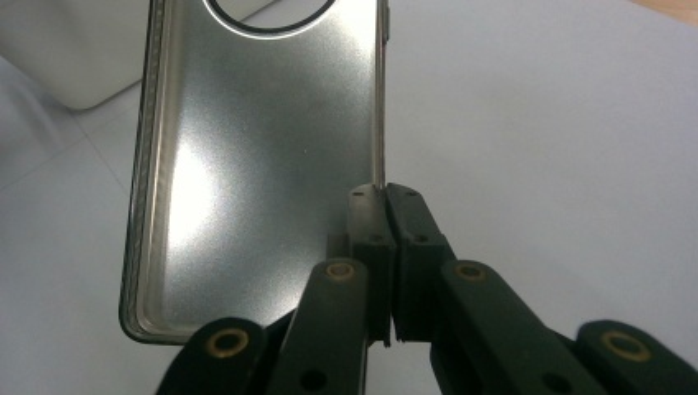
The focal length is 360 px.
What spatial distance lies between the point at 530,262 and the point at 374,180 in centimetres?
14.4

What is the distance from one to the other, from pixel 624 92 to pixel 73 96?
1.318 ft

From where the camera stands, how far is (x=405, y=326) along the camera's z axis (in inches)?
3.00

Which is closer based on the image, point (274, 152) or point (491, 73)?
point (274, 152)

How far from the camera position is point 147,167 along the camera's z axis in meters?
0.099

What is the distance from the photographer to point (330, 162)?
0.100 metres

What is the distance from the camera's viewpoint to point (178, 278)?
97 millimetres

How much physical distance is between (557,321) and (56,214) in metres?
0.319

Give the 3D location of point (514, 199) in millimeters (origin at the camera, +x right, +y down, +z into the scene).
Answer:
(102, 1, 218)

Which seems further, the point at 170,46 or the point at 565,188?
the point at 565,188

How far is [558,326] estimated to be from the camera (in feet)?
0.599

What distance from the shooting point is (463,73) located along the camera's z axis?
27.1 centimetres

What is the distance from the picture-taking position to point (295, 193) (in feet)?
0.328

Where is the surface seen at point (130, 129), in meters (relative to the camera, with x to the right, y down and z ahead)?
(-0.167, -0.053, 0.274)

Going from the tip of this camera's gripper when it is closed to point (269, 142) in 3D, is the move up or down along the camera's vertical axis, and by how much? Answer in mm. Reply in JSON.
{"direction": "up", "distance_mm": 24}

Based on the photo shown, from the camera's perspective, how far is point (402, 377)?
17.9 cm

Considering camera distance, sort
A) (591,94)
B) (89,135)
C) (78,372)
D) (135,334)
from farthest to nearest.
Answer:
(89,135), (591,94), (78,372), (135,334)

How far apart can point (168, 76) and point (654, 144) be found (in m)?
0.278

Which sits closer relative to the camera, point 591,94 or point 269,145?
point 269,145

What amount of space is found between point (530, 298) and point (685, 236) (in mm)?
96

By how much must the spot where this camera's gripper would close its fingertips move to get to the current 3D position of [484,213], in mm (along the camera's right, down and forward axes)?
(74, 1, 104)

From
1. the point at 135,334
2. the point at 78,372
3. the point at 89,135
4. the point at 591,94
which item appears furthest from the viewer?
the point at 89,135

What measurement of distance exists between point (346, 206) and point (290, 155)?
22mm

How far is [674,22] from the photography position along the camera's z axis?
27.7 cm

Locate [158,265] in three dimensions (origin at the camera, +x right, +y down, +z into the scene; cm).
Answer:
(-5.2, 1.8, 9.7)

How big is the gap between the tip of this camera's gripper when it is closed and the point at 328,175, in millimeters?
24

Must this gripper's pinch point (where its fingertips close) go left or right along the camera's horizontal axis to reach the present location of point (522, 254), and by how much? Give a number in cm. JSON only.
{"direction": "right", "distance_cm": 9.0}
